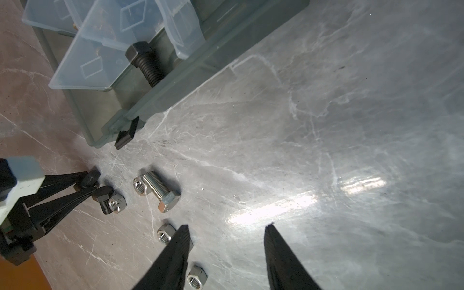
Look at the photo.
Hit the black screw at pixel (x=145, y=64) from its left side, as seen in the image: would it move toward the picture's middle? yes
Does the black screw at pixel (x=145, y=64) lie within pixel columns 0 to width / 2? yes
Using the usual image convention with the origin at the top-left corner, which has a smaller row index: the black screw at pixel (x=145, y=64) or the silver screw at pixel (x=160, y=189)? the black screw
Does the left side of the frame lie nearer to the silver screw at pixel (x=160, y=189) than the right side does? yes
